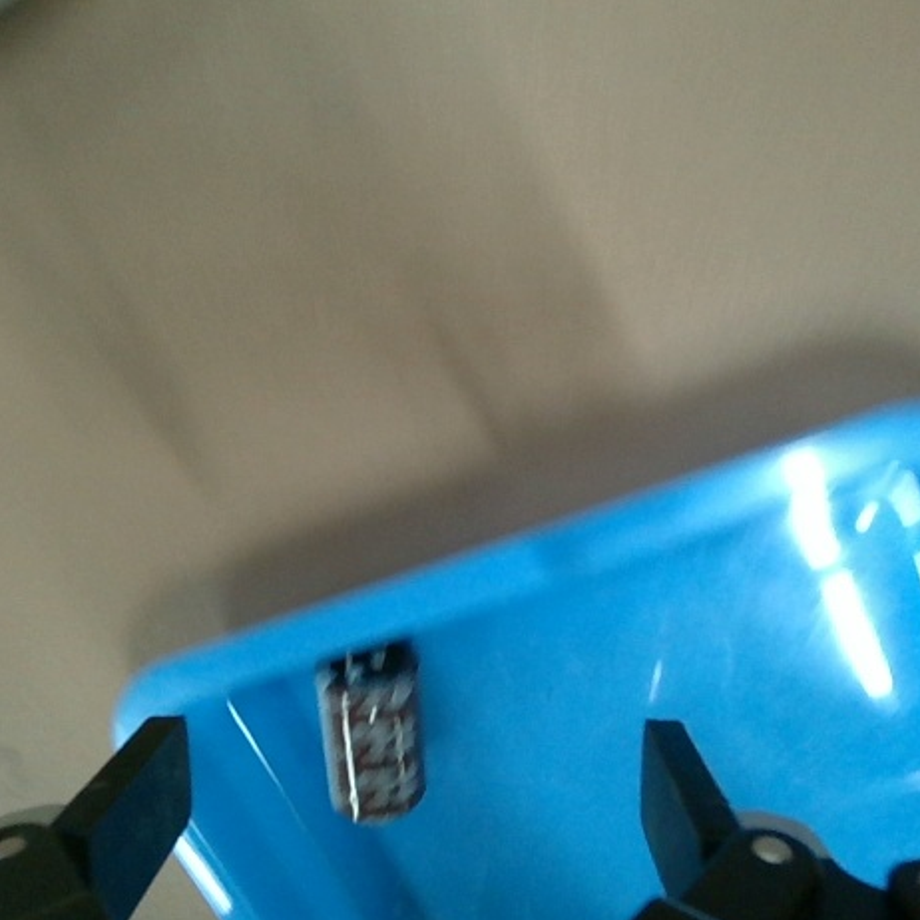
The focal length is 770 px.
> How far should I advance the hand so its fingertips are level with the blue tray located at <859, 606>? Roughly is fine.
About 5cm.
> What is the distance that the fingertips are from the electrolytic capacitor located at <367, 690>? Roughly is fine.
About 5cm.
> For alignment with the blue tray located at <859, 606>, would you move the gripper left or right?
Right.
